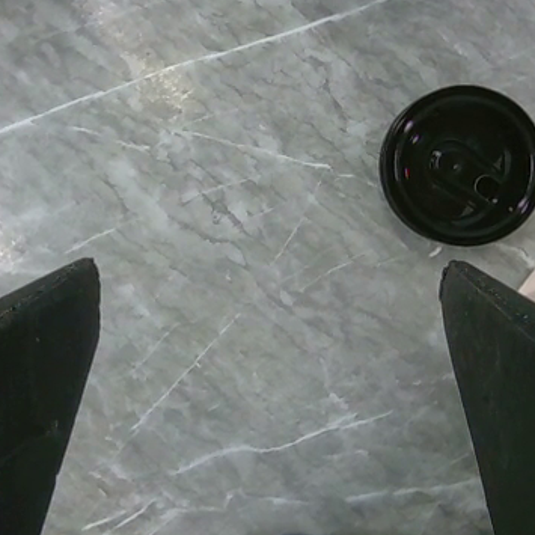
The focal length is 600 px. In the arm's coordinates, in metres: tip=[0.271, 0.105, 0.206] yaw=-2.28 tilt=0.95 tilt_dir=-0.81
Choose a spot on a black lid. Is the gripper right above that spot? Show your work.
Black lid: pixel (463, 152)
Spot straight below the gripper: (240, 257)
Error right in the picture ~ 0.129 m
Error up in the picture ~ 0.060 m
Picture right, in the arm's axes = (cos(yaw), sin(yaw)) = (cos(-2.28), sin(-2.28)) = (-0.651, -0.759)
Picture up, in the arm's axes = (-sin(yaw), cos(yaw)) = (0.759, -0.651)
Move = error right * picture right + error up * picture up = 0.129 * (-0.651, -0.759) + 0.060 * (0.759, -0.651) = (-0.038, -0.137) m
Target = tip + move = (0.271, 0.105) + (-0.038, -0.137) = (0.233, -0.032) m
Length of the move = sqrt((-0.038)**2 + (-0.137)**2) = 0.142 m
Lined up (within 0.02 m)? 0.142 >= 0.02, so no
